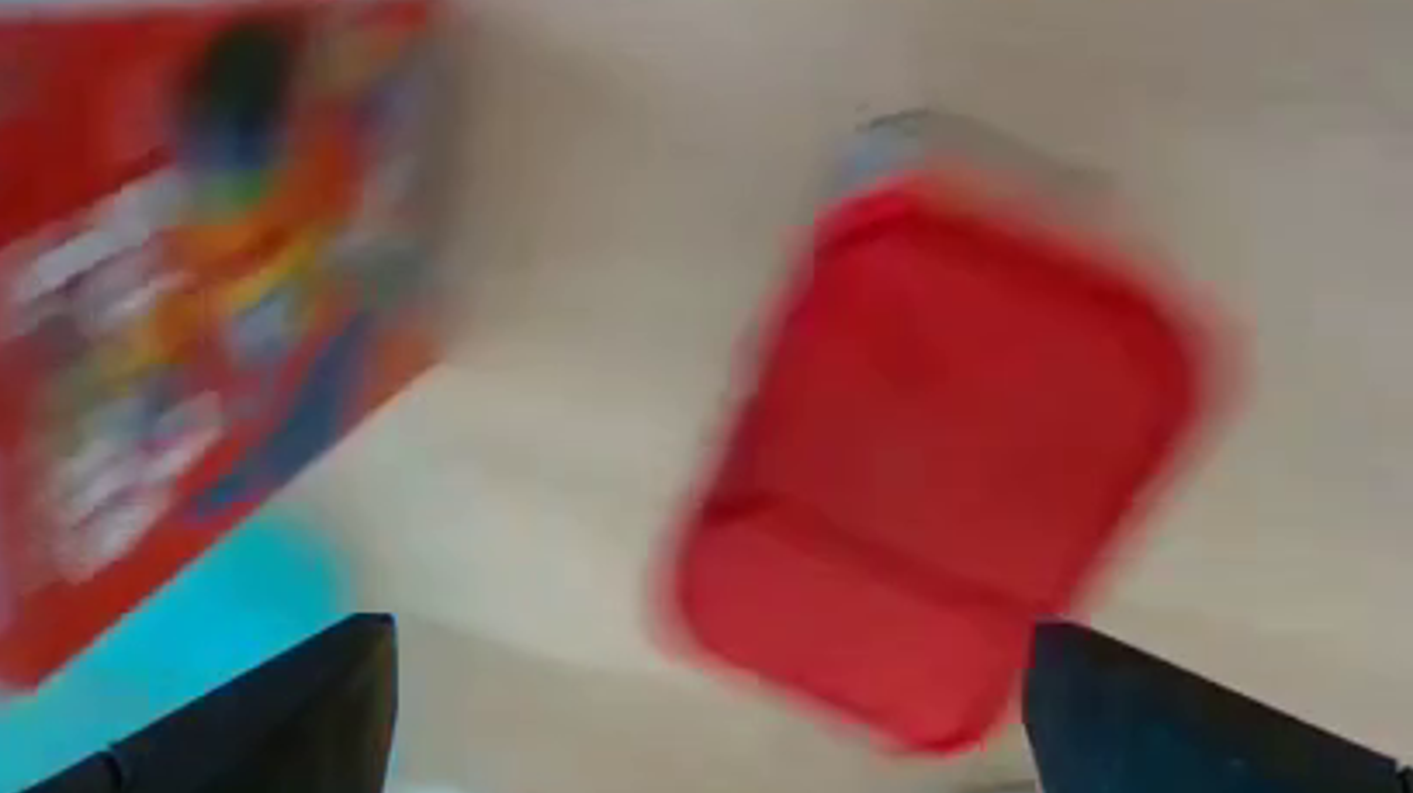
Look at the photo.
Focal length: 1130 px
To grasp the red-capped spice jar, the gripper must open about 5 cm.
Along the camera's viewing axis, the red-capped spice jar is 13 cm out.
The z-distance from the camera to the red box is 11 cm.
